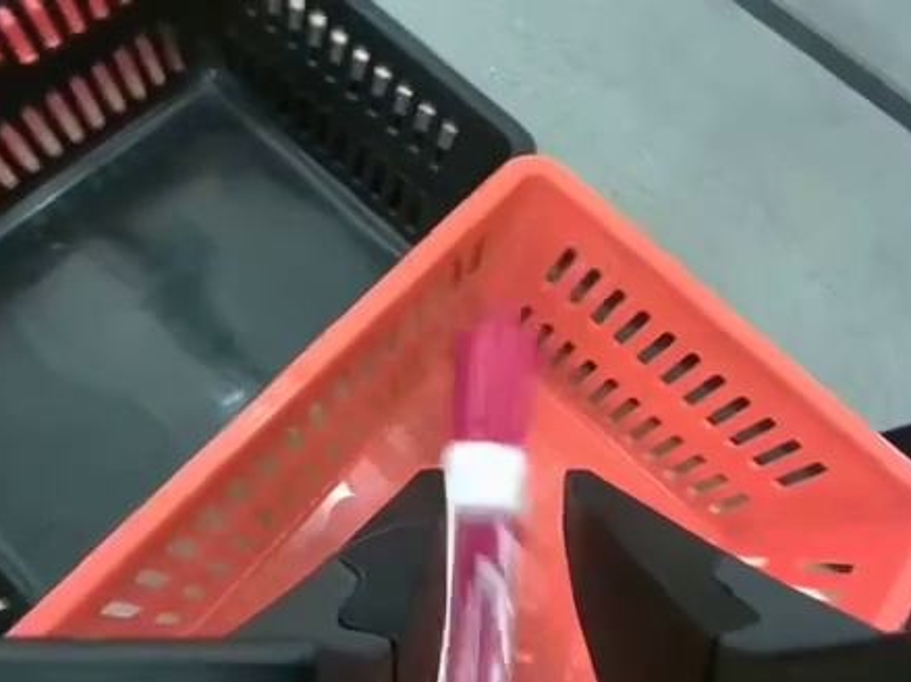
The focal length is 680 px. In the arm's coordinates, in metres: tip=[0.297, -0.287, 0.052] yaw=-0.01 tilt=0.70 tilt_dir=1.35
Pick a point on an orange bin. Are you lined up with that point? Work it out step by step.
Orange bin: pixel (679, 407)
Where the gripper would land if lowered straight down: (454, 518)
Error right in the image ~ 0.053 m
Error up in the image ~ 0.027 m
Image right, in the arm's axes = (cos(yaw), sin(yaw)) = (cos(-0.01), sin(-0.01)) = (1.000, -0.010)
Image up, in the arm's axes = (-sin(yaw), cos(yaw)) = (0.010, 1.000)
Move = error right * image right + error up * image up = 0.053 * (1.000, -0.010) + 0.027 * (0.010, 1.000) = (0.053, 0.026) m
New position = tip + move = (0.297, -0.287) + (0.053, 0.026) = (0.350, -0.261) m
Distance to move = sqrt(0.053**2 + 0.026**2) = 0.059 m
Lined up (within 0.02 m)? 0.059 >= 0.02, so no
